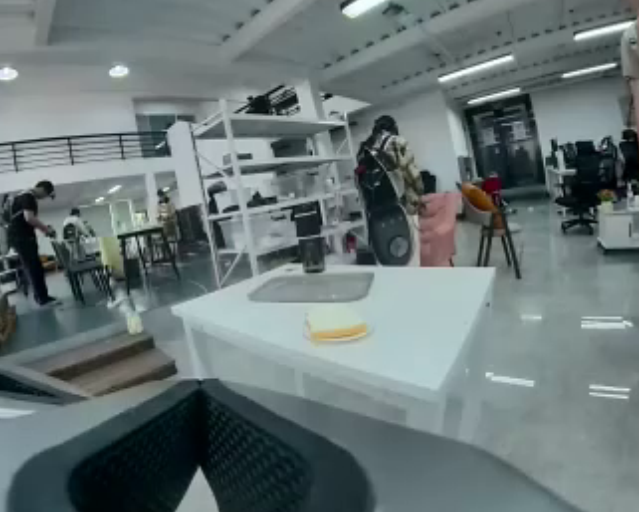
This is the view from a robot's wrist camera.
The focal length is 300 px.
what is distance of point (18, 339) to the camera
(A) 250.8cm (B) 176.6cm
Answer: (B)
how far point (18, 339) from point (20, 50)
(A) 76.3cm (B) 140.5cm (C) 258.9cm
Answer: (C)
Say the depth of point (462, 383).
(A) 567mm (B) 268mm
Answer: (A)
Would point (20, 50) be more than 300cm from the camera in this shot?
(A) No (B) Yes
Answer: (A)
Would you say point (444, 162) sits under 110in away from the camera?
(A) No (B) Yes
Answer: (A)
